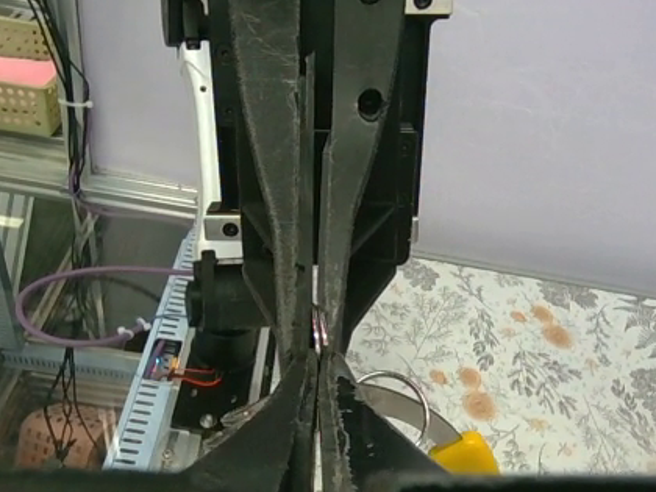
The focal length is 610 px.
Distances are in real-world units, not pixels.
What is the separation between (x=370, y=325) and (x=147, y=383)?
268 millimetres

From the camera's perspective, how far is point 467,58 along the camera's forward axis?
751 millimetres

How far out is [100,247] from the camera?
86.4 centimetres

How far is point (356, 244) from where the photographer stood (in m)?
0.19

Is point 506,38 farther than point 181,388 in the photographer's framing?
Yes

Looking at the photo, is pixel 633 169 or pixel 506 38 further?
pixel 633 169

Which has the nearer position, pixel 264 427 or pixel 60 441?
pixel 264 427

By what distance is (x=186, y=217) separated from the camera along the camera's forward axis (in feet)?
2.77

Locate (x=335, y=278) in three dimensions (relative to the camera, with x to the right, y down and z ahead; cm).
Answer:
(0.2, 0.9, 16.1)

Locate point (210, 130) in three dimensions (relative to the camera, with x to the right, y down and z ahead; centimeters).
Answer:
(-10.3, -10.0, 54.0)

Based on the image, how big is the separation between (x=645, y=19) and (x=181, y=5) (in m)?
0.53

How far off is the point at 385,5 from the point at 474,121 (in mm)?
651

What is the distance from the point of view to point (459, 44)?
741mm

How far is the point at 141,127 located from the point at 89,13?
15.2 centimetres

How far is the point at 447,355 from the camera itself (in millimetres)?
719

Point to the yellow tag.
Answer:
(464, 453)

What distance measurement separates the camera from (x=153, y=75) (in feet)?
2.56

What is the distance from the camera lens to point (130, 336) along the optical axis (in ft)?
2.12
